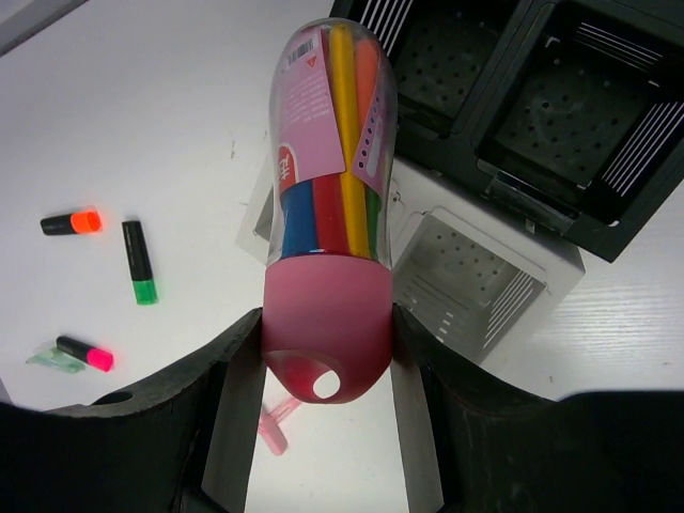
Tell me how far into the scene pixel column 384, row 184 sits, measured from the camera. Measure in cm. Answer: It's 14.2 centimeters away.
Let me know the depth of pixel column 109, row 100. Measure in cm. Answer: Its depth is about 46.6 centimeters.
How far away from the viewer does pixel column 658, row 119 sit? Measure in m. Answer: Pixel column 658, row 119 sits about 0.224 meters away.
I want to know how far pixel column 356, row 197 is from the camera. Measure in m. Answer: Roughly 0.130 meters from the viewpoint.
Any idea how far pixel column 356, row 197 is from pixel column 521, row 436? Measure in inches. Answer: That's roughly 3.7 inches.
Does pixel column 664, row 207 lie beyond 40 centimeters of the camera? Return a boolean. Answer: False
